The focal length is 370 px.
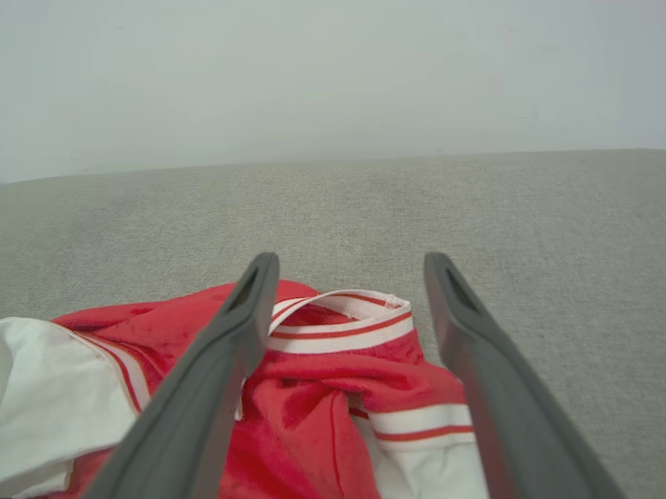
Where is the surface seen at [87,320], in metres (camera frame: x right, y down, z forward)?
(-0.168, 0.049, 0.253)

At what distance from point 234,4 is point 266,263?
0.58m

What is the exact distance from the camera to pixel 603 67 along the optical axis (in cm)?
48.8

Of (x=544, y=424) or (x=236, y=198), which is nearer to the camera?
(x=544, y=424)

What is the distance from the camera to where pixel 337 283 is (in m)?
0.29

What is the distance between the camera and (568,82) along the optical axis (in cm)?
51.0

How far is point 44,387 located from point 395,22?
1.839 feet

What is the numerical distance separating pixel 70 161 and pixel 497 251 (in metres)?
0.88

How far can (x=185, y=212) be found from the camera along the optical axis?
1.304ft

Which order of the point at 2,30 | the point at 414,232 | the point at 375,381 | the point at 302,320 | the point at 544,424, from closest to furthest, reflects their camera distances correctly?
the point at 544,424, the point at 375,381, the point at 302,320, the point at 414,232, the point at 2,30

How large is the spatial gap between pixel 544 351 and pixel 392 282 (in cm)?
11.0

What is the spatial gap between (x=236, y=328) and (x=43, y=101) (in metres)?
0.88

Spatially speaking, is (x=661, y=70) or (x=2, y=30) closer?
(x=661, y=70)

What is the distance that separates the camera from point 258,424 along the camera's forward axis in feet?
0.65

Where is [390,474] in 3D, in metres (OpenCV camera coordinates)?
(0.027, 0.108, 0.173)

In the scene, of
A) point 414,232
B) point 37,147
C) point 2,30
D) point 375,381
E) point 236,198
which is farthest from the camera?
point 37,147

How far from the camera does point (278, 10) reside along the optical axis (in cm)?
52.2

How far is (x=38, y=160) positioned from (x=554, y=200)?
39.17 inches

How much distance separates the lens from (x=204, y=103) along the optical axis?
641 millimetres

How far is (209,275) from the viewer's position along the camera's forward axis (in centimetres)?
31.3

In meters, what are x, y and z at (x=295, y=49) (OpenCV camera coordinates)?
(-0.058, -0.309, 0.553)

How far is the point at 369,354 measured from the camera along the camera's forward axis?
208 mm

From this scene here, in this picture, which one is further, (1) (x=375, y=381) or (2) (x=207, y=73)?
(2) (x=207, y=73)
